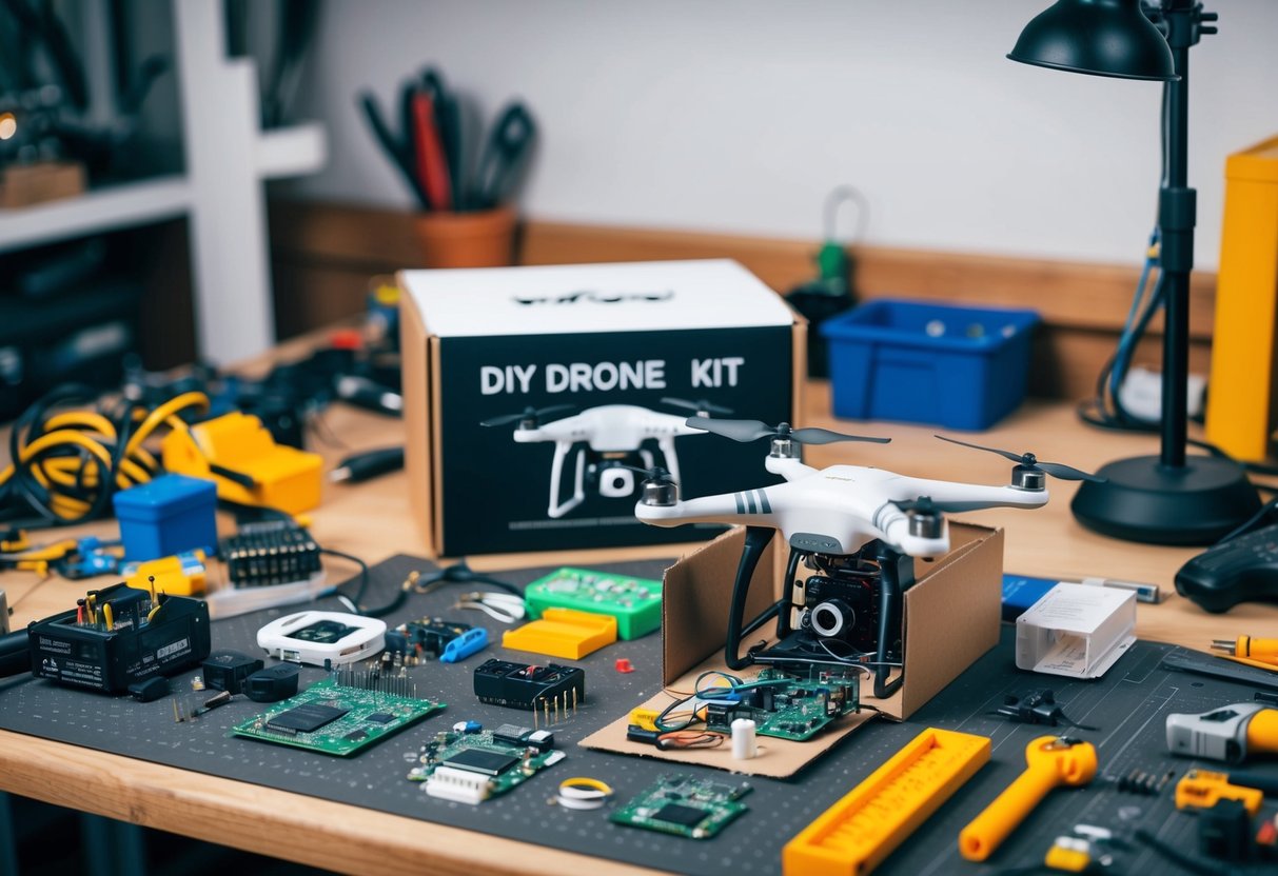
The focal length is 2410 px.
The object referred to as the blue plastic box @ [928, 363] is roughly 0.18 m long.
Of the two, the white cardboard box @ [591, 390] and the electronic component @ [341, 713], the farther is the white cardboard box.
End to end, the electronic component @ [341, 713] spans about 0.14 m.
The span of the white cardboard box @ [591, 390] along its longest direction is 0.32 m.
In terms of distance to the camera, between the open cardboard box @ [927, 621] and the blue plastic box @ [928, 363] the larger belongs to the blue plastic box.
